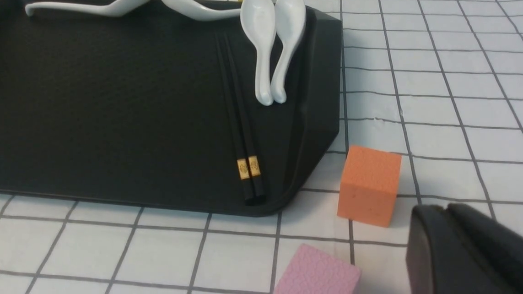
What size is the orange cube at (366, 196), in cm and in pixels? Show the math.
Real size: about 5.0 cm
Opposite edges: (361, 222), (376, 150)
Apparent size = sqrt((376 - 361)^2 + (222 - 150)^2) = 74 px
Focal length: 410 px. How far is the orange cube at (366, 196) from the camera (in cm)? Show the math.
Distance from the camera = focal length * real size / apparent size = 410 * 5.0 / 74 = 27.7 cm
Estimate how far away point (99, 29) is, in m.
0.47
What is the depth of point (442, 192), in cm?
30.2
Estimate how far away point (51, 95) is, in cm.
38.1
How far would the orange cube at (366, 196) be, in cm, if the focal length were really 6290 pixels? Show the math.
Distance from the camera = focal length * real size / apparent size = 6290 * 5.0 / 74 = 425.0 cm
